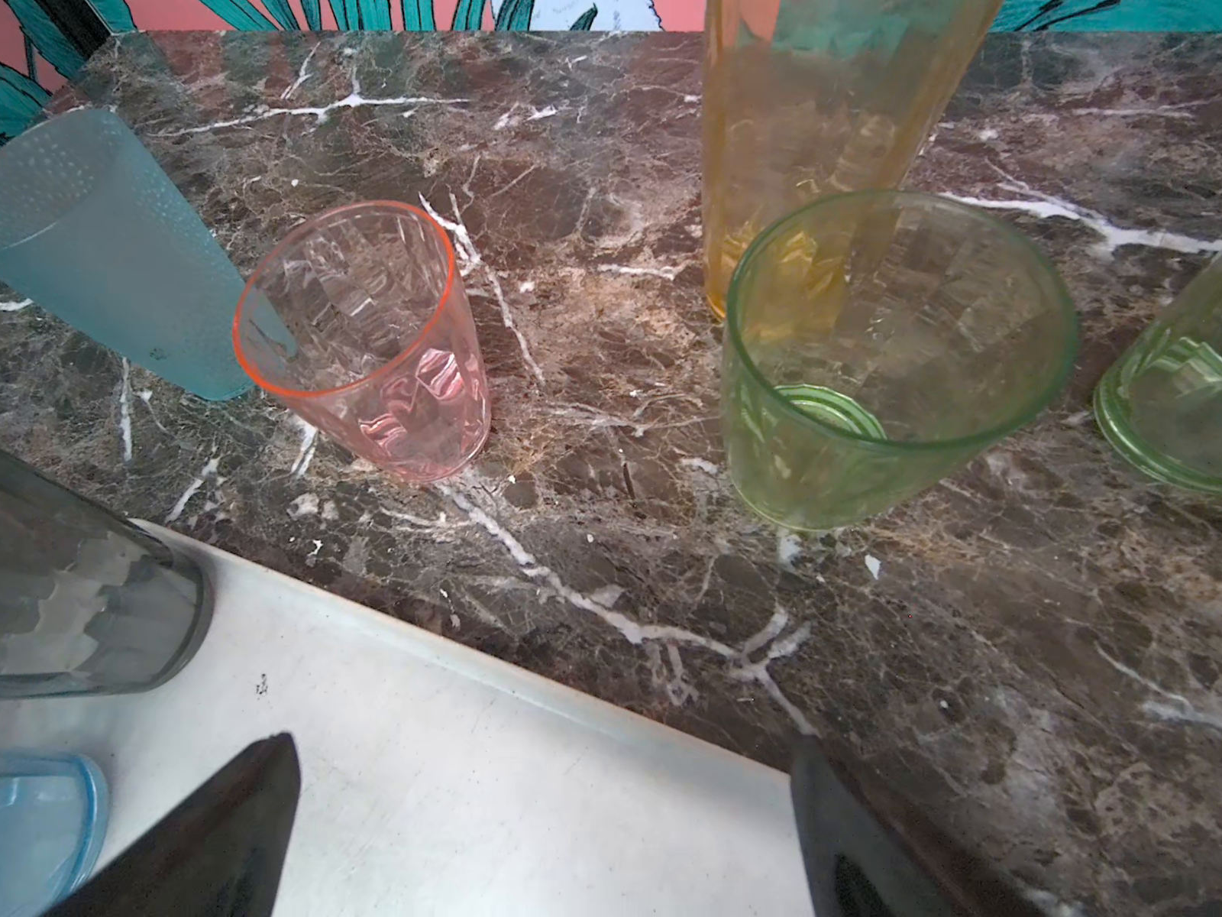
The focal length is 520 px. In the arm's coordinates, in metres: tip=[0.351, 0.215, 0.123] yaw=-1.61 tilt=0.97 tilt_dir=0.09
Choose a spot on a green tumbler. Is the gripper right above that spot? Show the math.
Green tumbler: at (885, 358)
Spot straight below the gripper: (592, 769)
Gap right in the picture ≈ 0.124 m
Gap up in the picture ≈ 0.129 m
Picture right, in the arm's axes = (cos(yaw), sin(yaw)) = (cos(-1.61), sin(-1.61)) = (-0.039, -0.999)
Picture up, in the arm's axes = (-sin(yaw), cos(yaw)) = (0.999, -0.039)
Move = gap right × picture right + gap up × picture up = 0.124 × (-0.039, -0.999) + 0.129 × (0.999, -0.039) = (0.124, -0.129) m
New position = tip + move = (0.351, 0.215) + (0.124, -0.129) = (0.475, 0.086) m
Length of the move = √(0.124² + (-0.129)²) = 0.179 m
Lined up (within 0.02 m)? 0.179 ≥ 0.02, so no
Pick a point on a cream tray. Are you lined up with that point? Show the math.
Cream tray: at (370, 675)
Spot straight below the gripper: (592, 769)
Gap right in the picture ≈ -0.090 m
Gap up in the picture ≈ 0.032 m
Picture right, in the arm's axes = (cos(yaw), sin(yaw)) = (cos(-1.61), sin(-1.61)) = (-0.039, -0.999)
Picture up, in the arm's axes = (-sin(yaw), cos(yaw)) = (0.999, -0.039)
Move = gap right × picture right + gap up × picture up = -0.090 × (-0.039, -0.999) + 0.032 × (0.999, -0.039) = (0.035, 0.089) m
New position = tip + move = (0.351, 0.215) + (0.035, 0.089) = (0.386, 0.304) m
Length of the move = √(0.035² + 0.089²) = 0.096 m
Lined up (within 0.02 m)? 0.096 ≥ 0.02, so no
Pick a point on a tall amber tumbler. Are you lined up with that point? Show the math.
Tall amber tumbler: at (805, 144)
Spot straight below the gripper: (592, 769)
Gap right in the picture ≈ 0.087 m
Gap up in the picture ≈ 0.161 m
Picture right, in the arm's axes = (cos(yaw), sin(yaw)) = (cos(-1.61), sin(-1.61)) = (-0.039, -0.999)
Picture up, in the arm's axes = (-sin(yaw), cos(yaw)) = (0.999, -0.039)
Move = gap right × picture right + gap up × picture up = 0.087 × (-0.039, -0.999) + 0.161 × (0.999, -0.039) = (0.157, -0.093) m
New position = tip + move = (0.351, 0.215) + (0.157, -0.093) = (0.508, 0.122) m
Length of the move = √(0.157² + (-0.093)²) = 0.182 m
Lined up (within 0.02 m)? 0.182 ≥ 0.02, so no
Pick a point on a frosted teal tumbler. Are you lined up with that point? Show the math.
Frosted teal tumbler: at (98, 247)
Spot straight below the gripper: (592, 769)
Gap right in the picture ≈ -0.177 m
Gap up in the picture ≈ 0.174 m
Picture right, in the arm's axes = (cos(yaw), sin(yaw)) = (cos(-1.61), sin(-1.61)) = (-0.039, -0.999)
Picture up, in the arm's axes = (-sin(yaw), cos(yaw)) = (0.999, -0.039)
Move = gap right × picture right + gap up × picture up = -0.177 × (-0.039, -0.999) + 0.174 × (0.999, -0.039) = (0.181, 0.170) m
New position = tip + move = (0.351, 0.215) + (0.181, 0.170) = (0.532, 0.385) m
Length of the move = √(0.181² + 0.170²) = 0.248 m
Lined up (within 0.02 m)? 0.248 ≥ 0.02, so no
